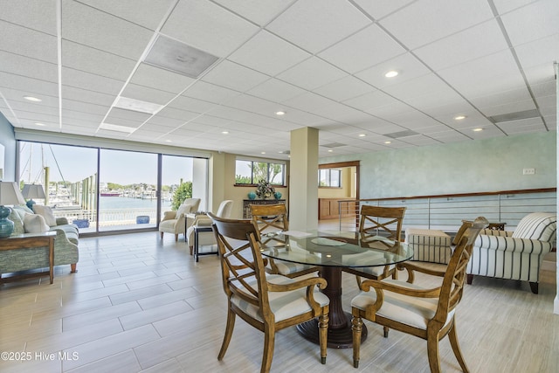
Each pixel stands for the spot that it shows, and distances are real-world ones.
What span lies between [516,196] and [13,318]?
853cm

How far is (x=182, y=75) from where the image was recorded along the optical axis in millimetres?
2885

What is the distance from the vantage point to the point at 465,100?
11.6ft

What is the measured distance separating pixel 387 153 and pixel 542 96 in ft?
14.3

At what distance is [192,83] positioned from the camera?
10.1 feet

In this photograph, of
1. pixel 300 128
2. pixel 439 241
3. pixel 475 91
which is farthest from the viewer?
pixel 300 128

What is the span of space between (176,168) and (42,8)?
640cm

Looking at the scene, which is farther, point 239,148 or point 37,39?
point 239,148

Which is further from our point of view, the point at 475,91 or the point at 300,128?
the point at 300,128

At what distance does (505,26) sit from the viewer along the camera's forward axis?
77.4 inches

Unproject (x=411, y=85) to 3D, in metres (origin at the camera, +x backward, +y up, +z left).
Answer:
(-3.07, 1.19, -1.56)

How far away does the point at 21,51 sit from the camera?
2361mm

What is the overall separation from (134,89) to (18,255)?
8.23 ft

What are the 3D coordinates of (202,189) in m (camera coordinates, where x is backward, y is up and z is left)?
(-8.52, -0.11, 2.53)

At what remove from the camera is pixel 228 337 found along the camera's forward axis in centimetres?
184

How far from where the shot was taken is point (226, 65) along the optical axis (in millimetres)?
2623

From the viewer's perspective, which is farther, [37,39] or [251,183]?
[251,183]

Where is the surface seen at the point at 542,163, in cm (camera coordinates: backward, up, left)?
(-552, 48, -558)

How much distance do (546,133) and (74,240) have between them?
8.99 m

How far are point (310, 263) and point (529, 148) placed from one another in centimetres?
660

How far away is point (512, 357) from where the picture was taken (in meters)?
1.87

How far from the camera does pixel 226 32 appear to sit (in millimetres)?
2076

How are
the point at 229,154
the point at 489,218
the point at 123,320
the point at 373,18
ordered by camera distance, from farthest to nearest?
the point at 229,154 → the point at 489,218 → the point at 123,320 → the point at 373,18
